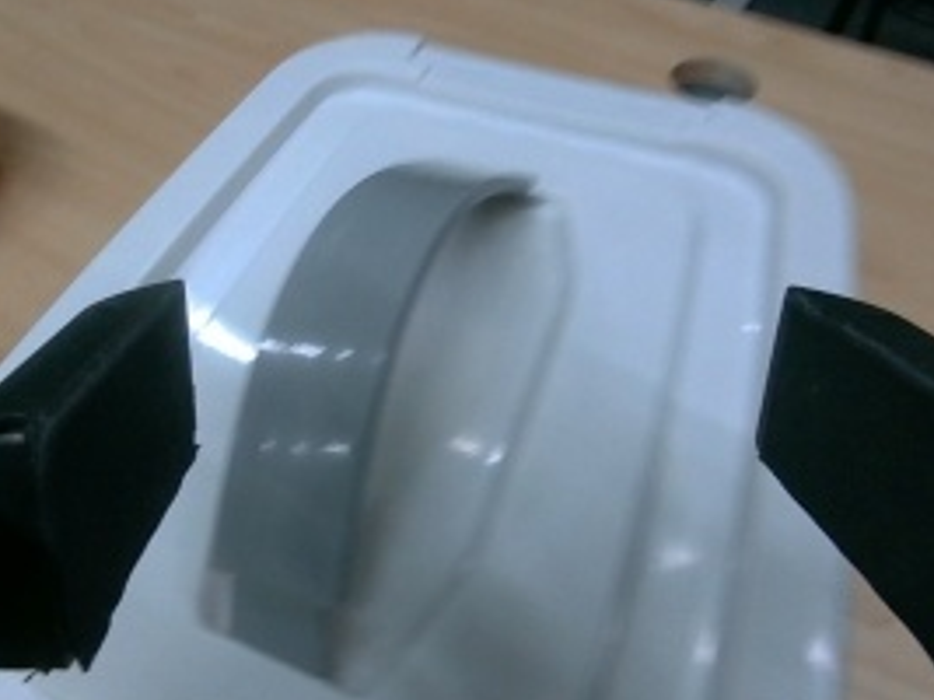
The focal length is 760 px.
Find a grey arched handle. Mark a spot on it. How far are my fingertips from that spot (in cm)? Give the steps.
Where the fingertips would meet: pixel (461, 337), depth ≈ 11.2 cm
Grey arched handle: pixel (285, 540), depth ≈ 11.7 cm
Forward = object depth - fingertip depth = 11.7 - 11.2 = 0.5 cm
Right of the fingertips ≈ -2.7 cm
Down from the fingertips ≈ 3.2 cm
Distance = √(forward² + right² + down²) = √(0.5² + (-2.7)² + 3.2²) = 4.2 cm
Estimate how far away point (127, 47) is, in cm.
48.3
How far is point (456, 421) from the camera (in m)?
0.15
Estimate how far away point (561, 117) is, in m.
0.21
